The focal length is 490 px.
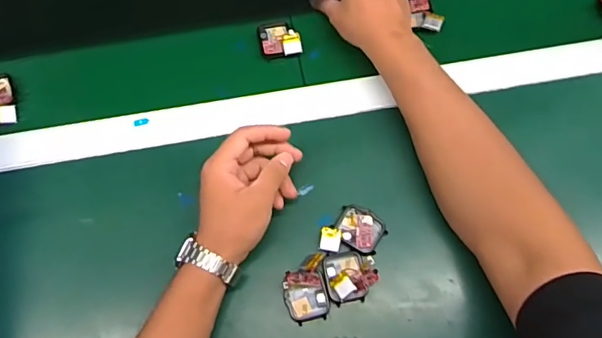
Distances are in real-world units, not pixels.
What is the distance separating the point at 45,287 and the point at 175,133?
191 millimetres

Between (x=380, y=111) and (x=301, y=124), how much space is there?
0.085m

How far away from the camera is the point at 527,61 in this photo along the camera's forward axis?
0.552 meters

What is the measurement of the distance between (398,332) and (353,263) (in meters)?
0.072

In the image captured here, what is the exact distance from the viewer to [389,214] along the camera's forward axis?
47.7 centimetres

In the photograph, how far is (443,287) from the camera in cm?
44.7

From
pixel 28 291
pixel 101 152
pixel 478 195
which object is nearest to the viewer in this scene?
pixel 478 195

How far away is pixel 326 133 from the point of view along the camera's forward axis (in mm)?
506

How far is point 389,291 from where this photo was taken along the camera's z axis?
44.5cm

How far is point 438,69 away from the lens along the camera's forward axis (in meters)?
0.465

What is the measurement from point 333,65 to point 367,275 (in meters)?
0.230

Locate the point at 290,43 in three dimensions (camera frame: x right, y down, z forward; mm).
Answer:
(-11, -136, 529)

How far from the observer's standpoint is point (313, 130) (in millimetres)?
506

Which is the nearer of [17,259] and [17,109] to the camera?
[17,259]

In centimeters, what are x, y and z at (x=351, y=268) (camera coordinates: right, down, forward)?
(4.7, 9.2, 44.9)

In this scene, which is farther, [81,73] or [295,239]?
[81,73]

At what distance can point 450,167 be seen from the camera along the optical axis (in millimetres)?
427

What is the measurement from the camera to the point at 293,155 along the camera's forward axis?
450mm

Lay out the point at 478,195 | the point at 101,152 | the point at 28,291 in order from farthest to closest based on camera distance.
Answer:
the point at 101,152
the point at 28,291
the point at 478,195

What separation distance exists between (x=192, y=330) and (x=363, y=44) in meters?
0.314

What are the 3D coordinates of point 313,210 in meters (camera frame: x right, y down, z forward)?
(0.013, 0.040, 0.472)

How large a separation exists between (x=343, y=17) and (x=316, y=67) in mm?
61
